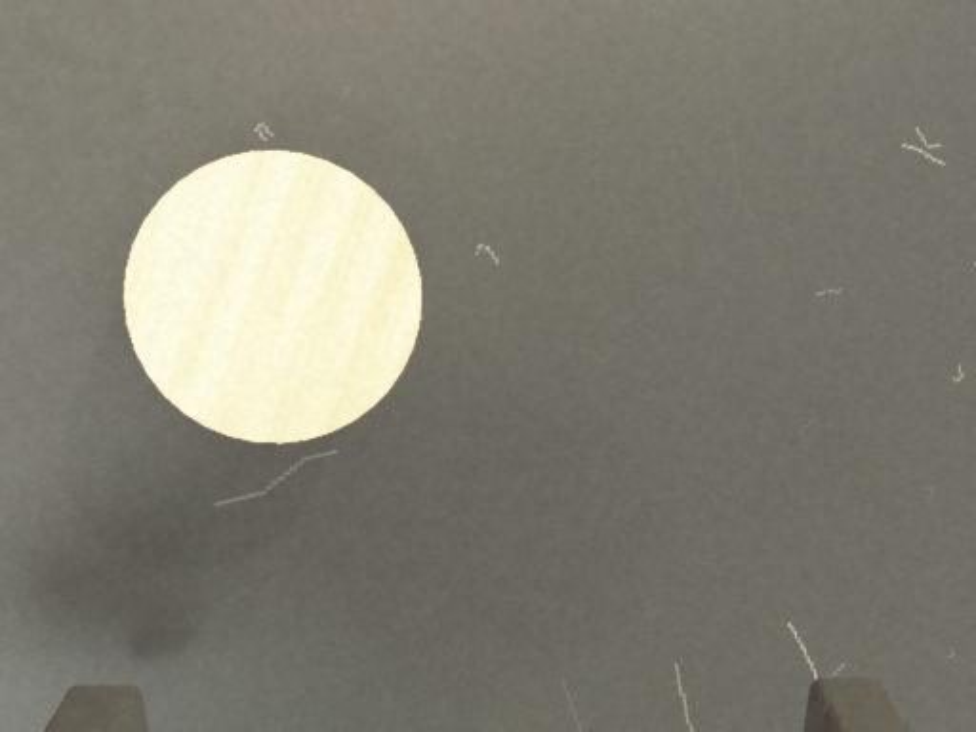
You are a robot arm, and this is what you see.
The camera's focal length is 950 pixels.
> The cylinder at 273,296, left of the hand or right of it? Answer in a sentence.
Compared with the jaws, the cylinder at 273,296 is off to the left.
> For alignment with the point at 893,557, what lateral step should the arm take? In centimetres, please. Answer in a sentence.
To line the gripper up with the point at 893,557, it needs to move 8.6 cm right.
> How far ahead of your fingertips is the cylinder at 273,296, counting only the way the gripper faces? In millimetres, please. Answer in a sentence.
Moving straight along its axis, the tool tip reaches the level of the cylinder at 273,296 after 15 mm.
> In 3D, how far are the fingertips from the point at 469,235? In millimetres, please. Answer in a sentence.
Distance from the claw tips to the point at 469,235 is estimated at 77 mm.
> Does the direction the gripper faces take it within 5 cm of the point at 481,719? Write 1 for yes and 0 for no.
1
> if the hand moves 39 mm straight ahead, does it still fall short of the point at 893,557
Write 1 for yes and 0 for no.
1
